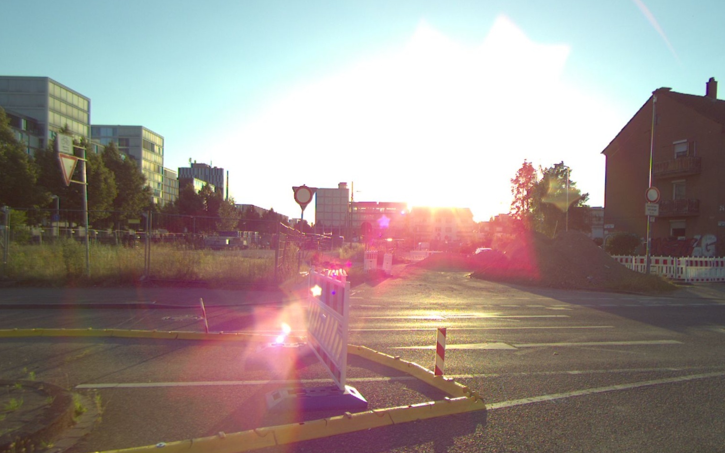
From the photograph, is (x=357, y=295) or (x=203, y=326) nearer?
(x=203, y=326)

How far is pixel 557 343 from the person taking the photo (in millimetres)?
6927

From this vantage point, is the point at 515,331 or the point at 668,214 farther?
the point at 668,214

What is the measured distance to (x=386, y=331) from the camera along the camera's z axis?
7.70 metres

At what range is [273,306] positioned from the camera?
10.1 meters

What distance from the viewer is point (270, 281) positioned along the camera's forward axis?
13.7 meters

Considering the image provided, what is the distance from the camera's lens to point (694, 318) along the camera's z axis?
9.69 m

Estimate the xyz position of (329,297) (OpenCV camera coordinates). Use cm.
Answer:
(-34, 69, 470)

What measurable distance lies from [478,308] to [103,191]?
54.9 metres

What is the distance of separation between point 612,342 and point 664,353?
69 centimetres

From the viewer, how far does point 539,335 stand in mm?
7580

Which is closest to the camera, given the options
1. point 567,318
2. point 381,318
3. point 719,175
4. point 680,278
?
point 381,318

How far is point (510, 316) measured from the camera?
9475mm

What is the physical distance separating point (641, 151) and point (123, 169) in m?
59.8

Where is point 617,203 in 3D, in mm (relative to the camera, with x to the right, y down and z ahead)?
(21131, -1825, 38841)

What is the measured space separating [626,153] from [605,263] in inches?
849

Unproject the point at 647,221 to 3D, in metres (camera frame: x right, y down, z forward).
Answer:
(21.99, -0.31, 36.09)

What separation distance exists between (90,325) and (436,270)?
20.3m

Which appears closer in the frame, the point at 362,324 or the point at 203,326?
the point at 203,326

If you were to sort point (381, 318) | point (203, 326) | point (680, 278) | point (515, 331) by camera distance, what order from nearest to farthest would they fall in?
point (203, 326), point (515, 331), point (381, 318), point (680, 278)

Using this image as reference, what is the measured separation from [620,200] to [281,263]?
3325cm

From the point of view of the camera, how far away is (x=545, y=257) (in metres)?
20.1

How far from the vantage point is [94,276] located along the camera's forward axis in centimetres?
1251
